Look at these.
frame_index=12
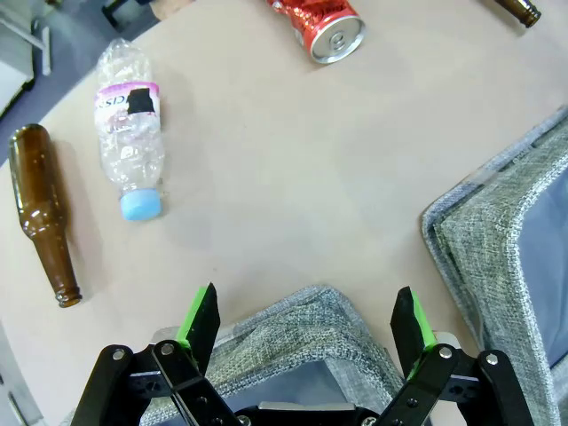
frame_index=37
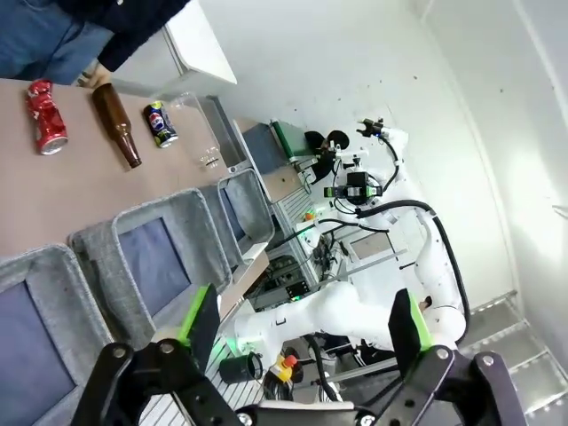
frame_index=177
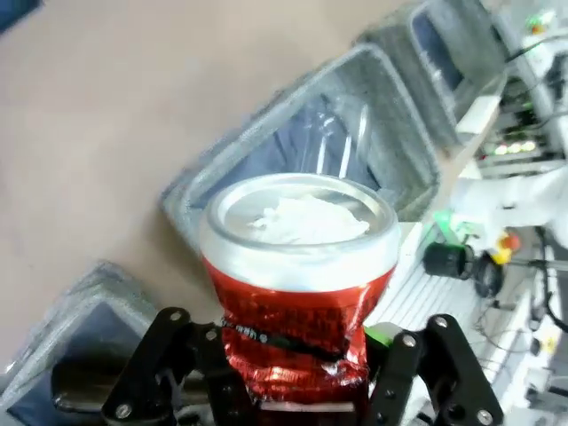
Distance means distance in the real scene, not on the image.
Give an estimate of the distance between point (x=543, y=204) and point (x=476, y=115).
Approximately 24.5 cm.

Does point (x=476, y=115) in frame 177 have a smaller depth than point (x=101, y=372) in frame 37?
No.

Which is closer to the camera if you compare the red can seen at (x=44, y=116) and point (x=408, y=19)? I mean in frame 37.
The red can seen at (x=44, y=116).

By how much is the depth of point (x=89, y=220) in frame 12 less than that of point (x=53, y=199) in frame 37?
21.5 cm.

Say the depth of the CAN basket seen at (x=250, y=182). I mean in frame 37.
Approximately 86.4 cm.

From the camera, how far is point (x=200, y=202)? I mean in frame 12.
Approximately 22.2 cm.

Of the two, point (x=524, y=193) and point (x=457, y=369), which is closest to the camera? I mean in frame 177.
Point (x=457, y=369).

